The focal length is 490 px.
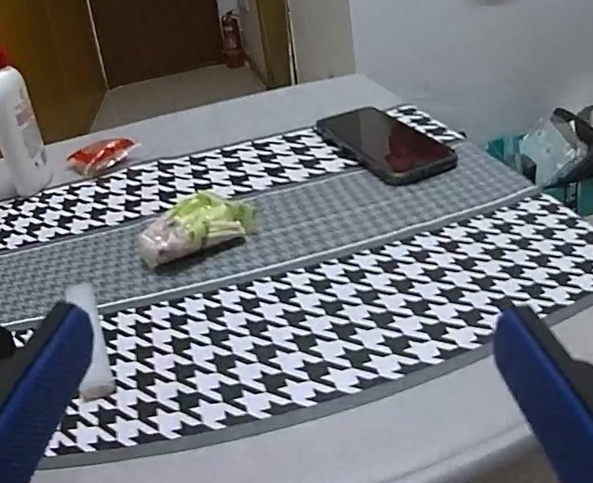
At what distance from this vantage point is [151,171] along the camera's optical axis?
510 millimetres

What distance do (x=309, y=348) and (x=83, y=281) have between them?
7.66 inches

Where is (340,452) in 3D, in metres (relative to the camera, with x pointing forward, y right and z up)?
(0.222, 0.021, -0.104)

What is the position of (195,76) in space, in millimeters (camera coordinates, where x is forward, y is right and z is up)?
(3658, -808, 1300)

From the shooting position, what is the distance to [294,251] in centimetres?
36.3

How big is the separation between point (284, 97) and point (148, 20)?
347.7cm

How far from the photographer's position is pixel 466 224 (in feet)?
1.177

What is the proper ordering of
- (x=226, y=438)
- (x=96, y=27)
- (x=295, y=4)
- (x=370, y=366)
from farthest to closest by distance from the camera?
(x=96, y=27) → (x=295, y=4) → (x=370, y=366) → (x=226, y=438)

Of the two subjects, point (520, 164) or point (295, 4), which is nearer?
point (520, 164)

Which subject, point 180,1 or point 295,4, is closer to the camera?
point 295,4

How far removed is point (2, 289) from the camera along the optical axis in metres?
0.359

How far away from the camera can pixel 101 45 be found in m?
3.523

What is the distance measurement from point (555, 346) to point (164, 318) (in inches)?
10.53

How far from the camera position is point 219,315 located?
1.034 feet

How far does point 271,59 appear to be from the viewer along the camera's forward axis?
2.879 m

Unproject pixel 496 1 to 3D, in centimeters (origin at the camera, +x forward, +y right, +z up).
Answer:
(142.7, 70.3, 80.3)

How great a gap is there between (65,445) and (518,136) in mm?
1835

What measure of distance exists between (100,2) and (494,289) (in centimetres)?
397.2

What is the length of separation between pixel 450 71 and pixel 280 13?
1.561 meters

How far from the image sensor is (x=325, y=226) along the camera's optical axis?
38.3 centimetres

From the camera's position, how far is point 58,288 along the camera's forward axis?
0.355 m

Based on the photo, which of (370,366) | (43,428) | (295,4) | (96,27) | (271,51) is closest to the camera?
(43,428)

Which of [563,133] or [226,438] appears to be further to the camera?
[563,133]
